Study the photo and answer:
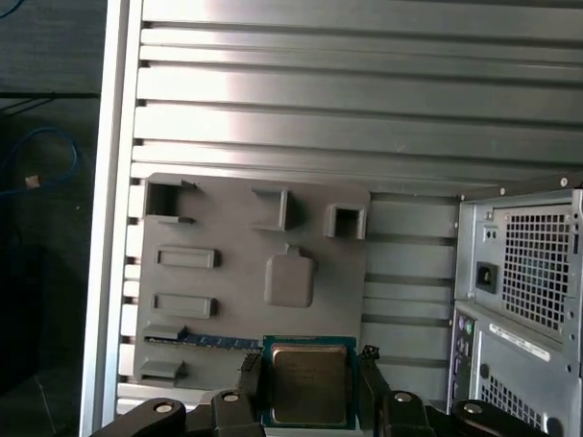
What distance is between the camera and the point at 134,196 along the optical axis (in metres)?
0.380

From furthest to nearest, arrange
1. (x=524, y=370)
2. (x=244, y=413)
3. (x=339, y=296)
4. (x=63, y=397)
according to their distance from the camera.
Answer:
(x=63, y=397) → (x=339, y=296) → (x=524, y=370) → (x=244, y=413)

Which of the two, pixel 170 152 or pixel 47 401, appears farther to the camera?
pixel 47 401

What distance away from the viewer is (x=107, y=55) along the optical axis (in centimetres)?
38.4

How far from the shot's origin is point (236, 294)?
36.9cm

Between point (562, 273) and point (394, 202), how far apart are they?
169 mm

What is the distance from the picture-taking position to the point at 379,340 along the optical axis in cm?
37.1

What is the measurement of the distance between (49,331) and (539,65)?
4.800ft

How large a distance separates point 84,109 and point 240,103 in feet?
3.678

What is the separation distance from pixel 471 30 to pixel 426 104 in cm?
8.4

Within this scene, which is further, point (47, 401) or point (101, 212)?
point (47, 401)

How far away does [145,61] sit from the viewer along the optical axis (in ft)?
1.259

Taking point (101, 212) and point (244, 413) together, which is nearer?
point (244, 413)

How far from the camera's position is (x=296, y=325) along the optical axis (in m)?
0.367

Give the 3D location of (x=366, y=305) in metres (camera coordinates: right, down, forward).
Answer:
(0.073, 0.085, 0.371)

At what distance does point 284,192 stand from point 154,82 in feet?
0.604

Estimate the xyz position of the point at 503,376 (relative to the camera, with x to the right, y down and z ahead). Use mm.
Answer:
(150, 112, 267)

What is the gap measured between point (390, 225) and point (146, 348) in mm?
268

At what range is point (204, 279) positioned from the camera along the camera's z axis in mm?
369

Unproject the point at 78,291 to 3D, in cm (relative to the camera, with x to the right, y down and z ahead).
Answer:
(-70.7, 24.2, 124.1)

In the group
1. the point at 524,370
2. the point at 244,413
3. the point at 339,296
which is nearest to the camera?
the point at 244,413

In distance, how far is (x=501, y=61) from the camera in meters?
0.370

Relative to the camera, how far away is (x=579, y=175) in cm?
20.4
